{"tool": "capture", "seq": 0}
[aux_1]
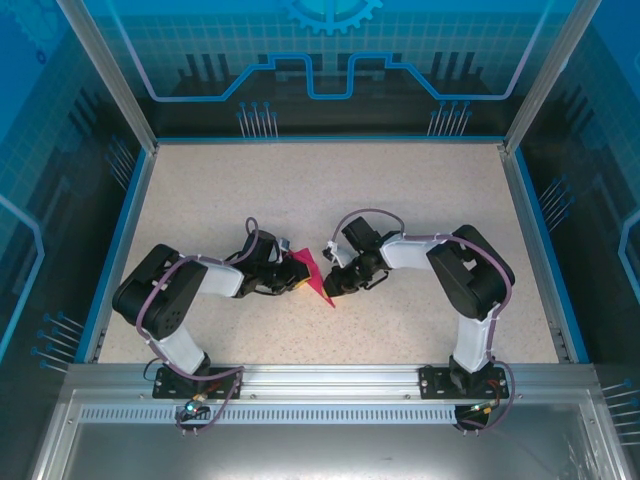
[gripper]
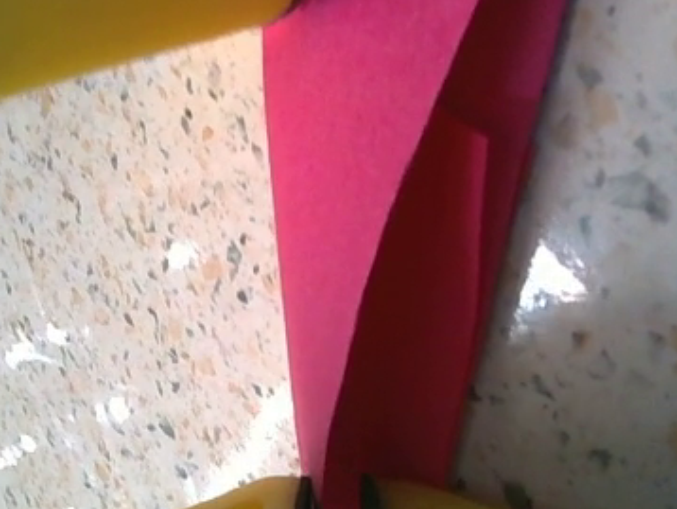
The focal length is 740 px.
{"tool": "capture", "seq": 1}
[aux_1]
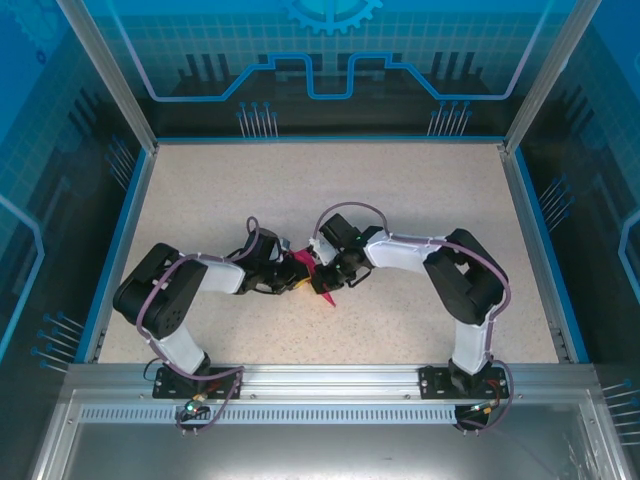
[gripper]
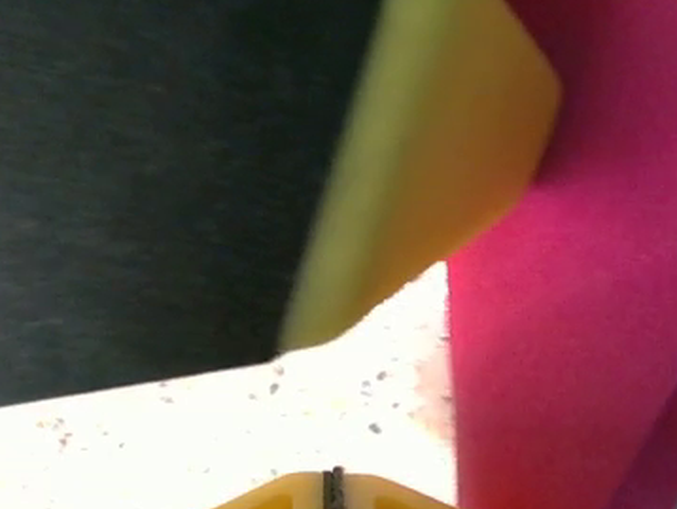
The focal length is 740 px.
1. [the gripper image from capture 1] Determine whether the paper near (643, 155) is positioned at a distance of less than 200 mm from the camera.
Yes
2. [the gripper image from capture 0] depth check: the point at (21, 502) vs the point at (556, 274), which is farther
The point at (21, 502)
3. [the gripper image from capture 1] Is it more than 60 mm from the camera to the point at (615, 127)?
Yes
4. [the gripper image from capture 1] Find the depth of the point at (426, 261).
67 mm
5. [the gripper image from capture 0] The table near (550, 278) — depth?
75 mm
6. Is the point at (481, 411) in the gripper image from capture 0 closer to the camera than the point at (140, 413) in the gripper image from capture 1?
Yes
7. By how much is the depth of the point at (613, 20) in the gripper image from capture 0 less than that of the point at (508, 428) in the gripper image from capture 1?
31 mm
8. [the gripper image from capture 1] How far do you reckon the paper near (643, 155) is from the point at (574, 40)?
15 mm
